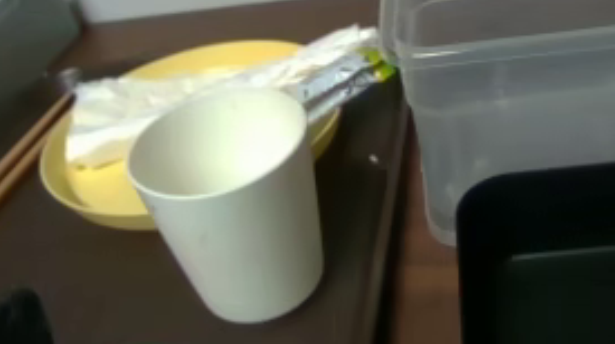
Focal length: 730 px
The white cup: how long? around 4in
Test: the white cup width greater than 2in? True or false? true
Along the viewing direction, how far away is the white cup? Maybe 13in.
